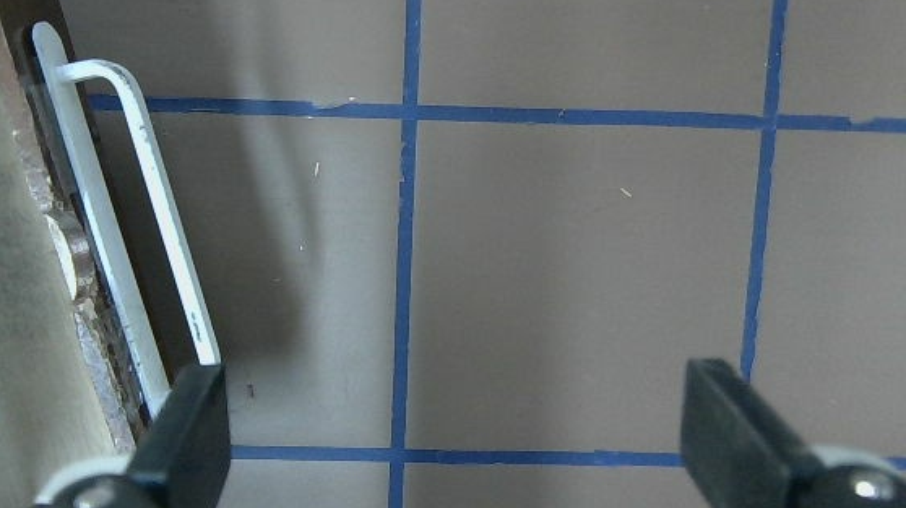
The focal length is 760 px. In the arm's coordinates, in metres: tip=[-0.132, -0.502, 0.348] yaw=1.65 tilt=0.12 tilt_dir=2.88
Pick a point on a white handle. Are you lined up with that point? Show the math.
White handle: at (64, 77)
Going straight down, the gripper lands at: (408, 208)
Offset right in the image ≈ -0.153 m
Offset up in the image ≈ 0.076 m
Image right, in the arm's axes = (cos(yaw), sin(yaw)) = (cos(1.65), sin(1.65)) = (-0.079, 0.997)
Image up, in the arm's axes = (-sin(yaw), cos(yaw)) = (-0.997, -0.079)
Move = offset right · image right + offset up · image up = -0.153 · (-0.079, 0.997) + 0.076 · (-0.997, -0.079) = (-0.064, -0.159) m
New position = tip + move = (-0.132, -0.502) + (-0.064, -0.159) = (-0.196, -0.661) m
Distance to move = √((-0.064)² + (-0.159)²) = 0.171 m
Lined up (within 0.02 m)? 0.171 ≥ 0.02, so no
